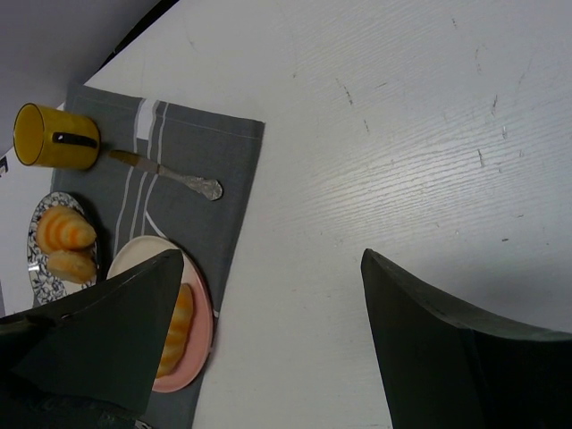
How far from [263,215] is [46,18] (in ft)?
1.34

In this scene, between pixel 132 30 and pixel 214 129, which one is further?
pixel 132 30

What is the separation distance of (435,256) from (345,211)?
3.65 inches

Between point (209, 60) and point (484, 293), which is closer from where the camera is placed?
point (484, 293)

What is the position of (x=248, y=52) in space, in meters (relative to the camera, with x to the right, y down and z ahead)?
(-0.043, -0.194, 0.404)

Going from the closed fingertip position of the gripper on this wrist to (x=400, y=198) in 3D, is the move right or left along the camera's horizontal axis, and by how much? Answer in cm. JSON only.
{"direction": "right", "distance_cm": 11.1}

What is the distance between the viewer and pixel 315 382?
1.194 ft

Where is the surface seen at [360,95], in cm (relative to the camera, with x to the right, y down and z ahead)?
(7.2, -12.1, 33.8)

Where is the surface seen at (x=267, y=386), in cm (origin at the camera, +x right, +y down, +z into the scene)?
(-2.1, 18.9, 39.5)

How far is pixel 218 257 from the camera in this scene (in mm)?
422

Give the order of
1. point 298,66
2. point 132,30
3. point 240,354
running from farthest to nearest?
point 132,30 → point 240,354 → point 298,66

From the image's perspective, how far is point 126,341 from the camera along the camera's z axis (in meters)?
0.10

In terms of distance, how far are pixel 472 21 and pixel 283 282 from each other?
298mm

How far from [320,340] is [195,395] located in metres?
0.20

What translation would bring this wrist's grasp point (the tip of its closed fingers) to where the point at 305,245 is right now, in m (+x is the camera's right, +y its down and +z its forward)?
(0.026, 0.010, 0.220)

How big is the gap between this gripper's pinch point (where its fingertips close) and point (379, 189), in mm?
207

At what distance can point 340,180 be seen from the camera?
13.73 inches

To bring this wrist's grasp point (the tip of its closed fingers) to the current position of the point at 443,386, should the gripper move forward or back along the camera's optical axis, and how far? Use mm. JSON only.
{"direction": "back", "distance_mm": 71}

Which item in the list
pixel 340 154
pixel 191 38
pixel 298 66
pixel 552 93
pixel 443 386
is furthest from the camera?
pixel 191 38

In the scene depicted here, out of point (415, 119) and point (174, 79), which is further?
point (174, 79)

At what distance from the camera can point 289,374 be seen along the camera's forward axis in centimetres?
38.0

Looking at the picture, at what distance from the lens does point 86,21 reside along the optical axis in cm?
49.3

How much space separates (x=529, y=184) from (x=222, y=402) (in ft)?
1.32

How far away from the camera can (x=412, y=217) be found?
12.37 inches

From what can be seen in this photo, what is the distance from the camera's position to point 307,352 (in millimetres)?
369

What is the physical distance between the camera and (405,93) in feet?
1.04

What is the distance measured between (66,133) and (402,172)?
0.45 meters
